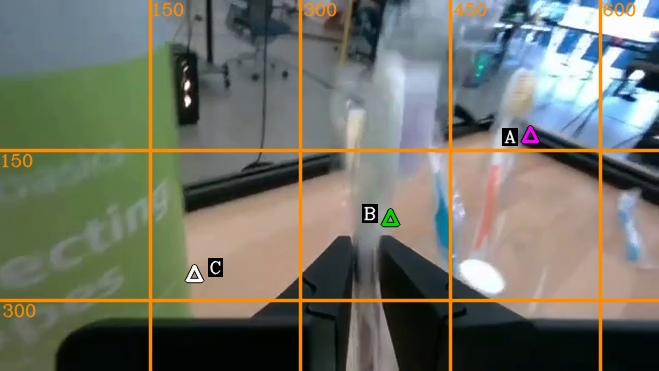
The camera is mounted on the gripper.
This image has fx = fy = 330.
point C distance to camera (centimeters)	25
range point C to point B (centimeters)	20
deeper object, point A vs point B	point A
